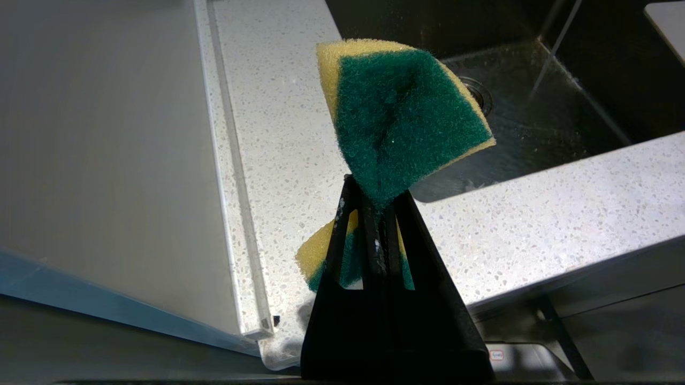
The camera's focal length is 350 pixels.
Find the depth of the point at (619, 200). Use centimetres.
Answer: Approximately 33.0 cm
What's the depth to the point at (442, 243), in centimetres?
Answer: Approximately 31.6 cm
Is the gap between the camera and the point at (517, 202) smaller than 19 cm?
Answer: No
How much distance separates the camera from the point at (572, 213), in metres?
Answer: Approximately 0.326 m
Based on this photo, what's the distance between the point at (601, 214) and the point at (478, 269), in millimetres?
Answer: Approximately 134 mm
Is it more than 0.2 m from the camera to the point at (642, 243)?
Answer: Yes
